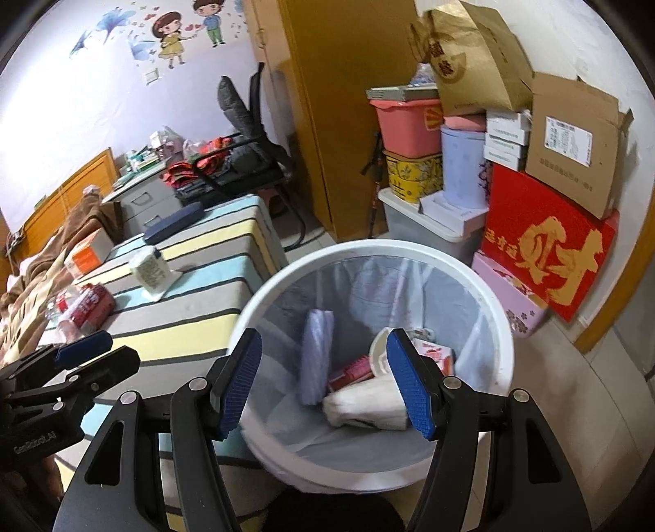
Operator: Pick the farther one: point (137, 309) or point (273, 415).
Robot: point (137, 309)
Operator: Pick the farther one: point (321, 448) or point (346, 378).
Robot: point (346, 378)
Operator: Pick the farther one: point (344, 271) or point (149, 224).
Robot: point (149, 224)
Operator: How far is point (183, 97) from where the picture was taken? Measure in mm.
Robot: 1075 mm
Operator: Give me the direct distance from point (346, 378) to point (183, 97). Measure in mm.
Robot: 1656 mm
